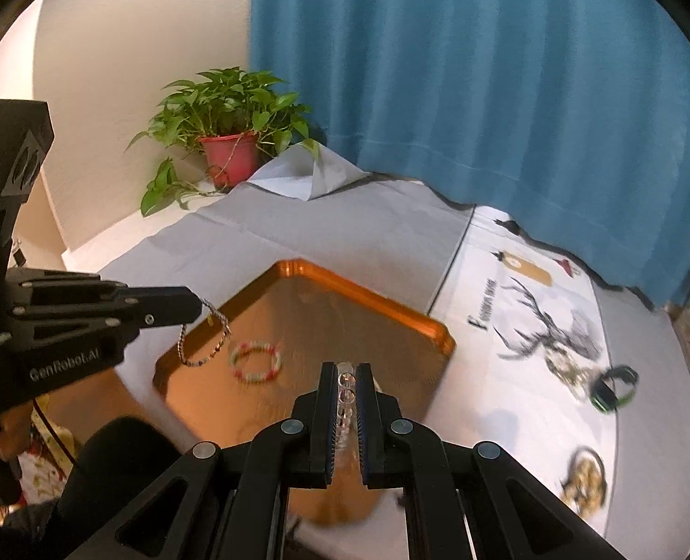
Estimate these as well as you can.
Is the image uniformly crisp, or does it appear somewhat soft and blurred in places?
Somewhat soft and blurred
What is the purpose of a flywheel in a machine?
A flywheel stores rotational energy and helps to keep a machine's speed steady.
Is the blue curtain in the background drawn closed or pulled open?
Drawn closed
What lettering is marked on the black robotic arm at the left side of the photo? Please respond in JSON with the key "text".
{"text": "GenRobot.AI"}
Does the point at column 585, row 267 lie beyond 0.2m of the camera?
Yes
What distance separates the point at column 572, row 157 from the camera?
0.380m
